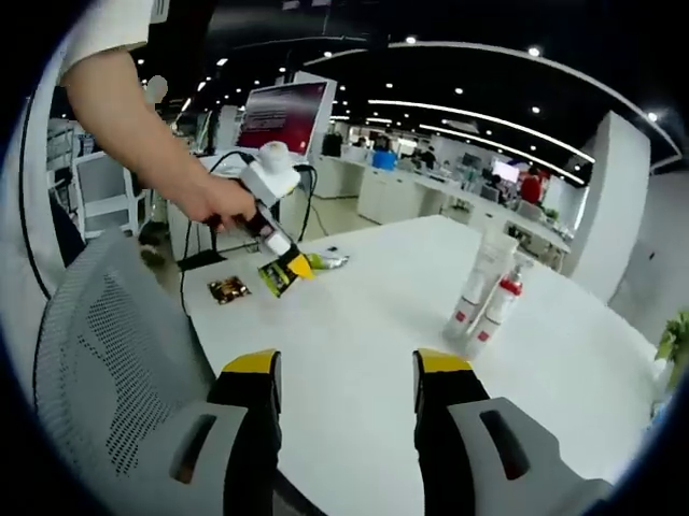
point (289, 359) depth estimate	26.4cm
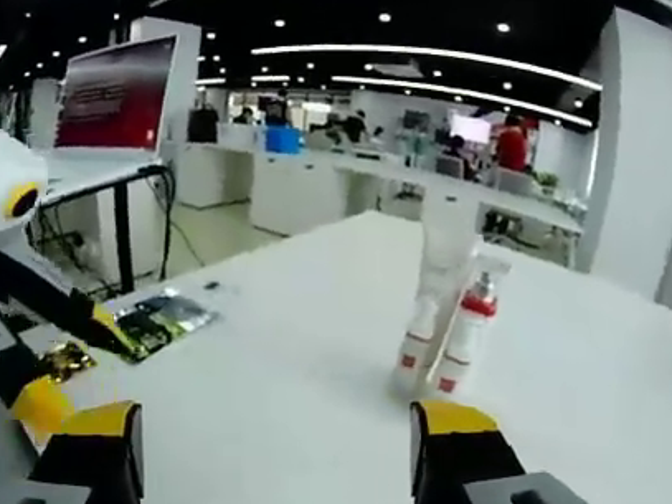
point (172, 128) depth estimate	368.1cm
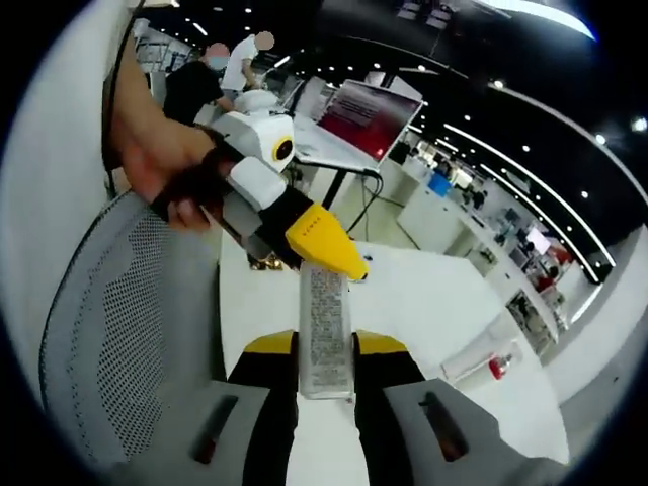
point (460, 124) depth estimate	410.1cm
